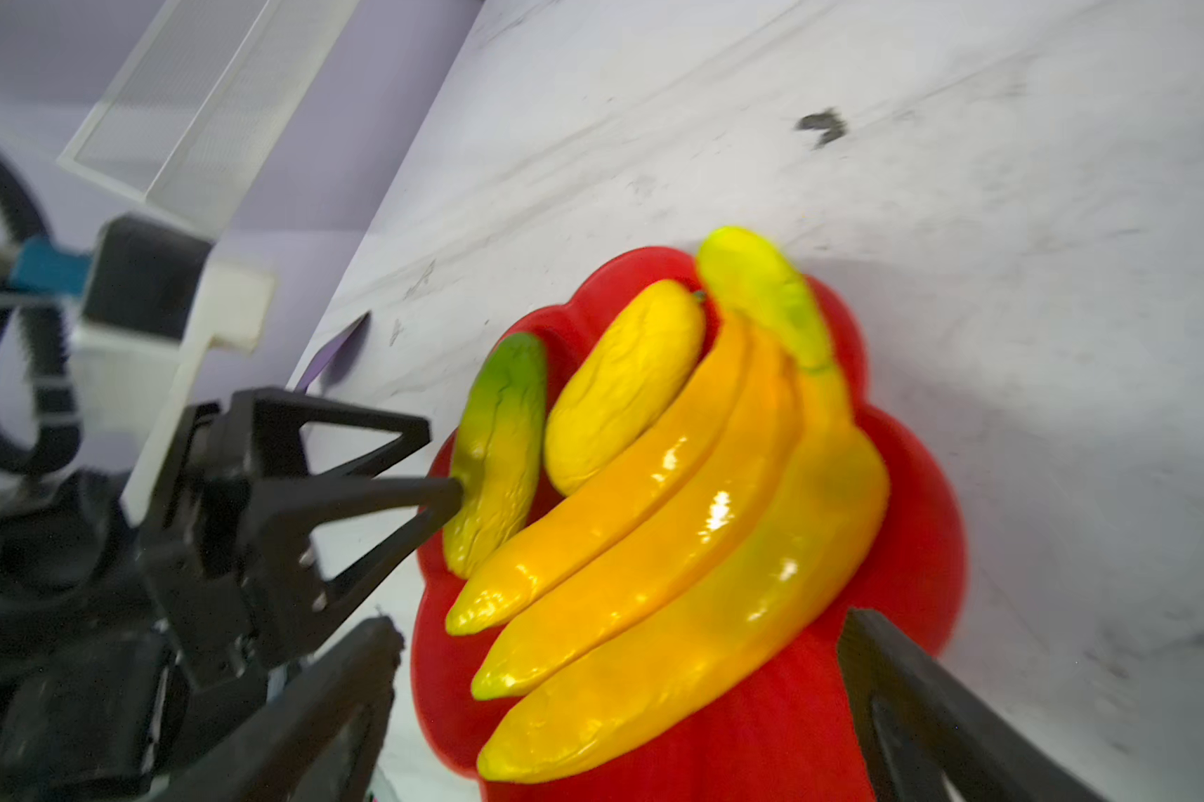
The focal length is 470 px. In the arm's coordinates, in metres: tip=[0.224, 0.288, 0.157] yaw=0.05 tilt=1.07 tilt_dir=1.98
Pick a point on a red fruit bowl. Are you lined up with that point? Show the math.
Red fruit bowl: at (770, 744)
Where the gripper would land if it went straight down: (764, 637)
Error right in the image ≈ -0.010 m
Error up in the image ≈ -0.032 m
Image right, in the arm's axes = (cos(yaw), sin(yaw)) = (cos(0.05), sin(0.05)) = (0.999, 0.050)
Image up, in the arm's axes = (-sin(yaw), cos(yaw)) = (-0.050, 0.999)
Move = error right * image right + error up * image up = -0.010 * (0.999, 0.050) + (-0.032) * (-0.050, 0.999) = (-0.008, -0.032) m
Target = tip + move = (0.224, 0.288) + (-0.008, -0.032) = (0.216, 0.256) m
Length of the move = sqrt((-0.008)^2 + (-0.032)^2) = 0.033 m
Lined up (within 0.02 m)? 0.033 >= 0.02, so no
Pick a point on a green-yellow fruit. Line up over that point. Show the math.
Green-yellow fruit: at (498, 443)
Where the gripper would land if it went straight down: (764, 637)
Error right in the image ≈ -0.112 m
Error up in the image ≈ 0.082 m
Image right, in the arm's axes = (cos(yaw), sin(yaw)) = (cos(0.05), sin(0.05)) = (0.999, 0.050)
Image up, in the arm's axes = (-sin(yaw), cos(yaw)) = (-0.050, 0.999)
Move = error right * image right + error up * image up = -0.112 * (0.999, 0.050) + 0.082 * (-0.050, 0.999) = (-0.116, 0.076) m
Target = tip + move = (0.224, 0.288) + (-0.116, 0.076) = (0.108, 0.364) m
Length of the move = sqrt((-0.116)^2 + 0.076^2) = 0.139 m
Lined up before moving (within 0.02 m)? 0.139 >= 0.02, so no
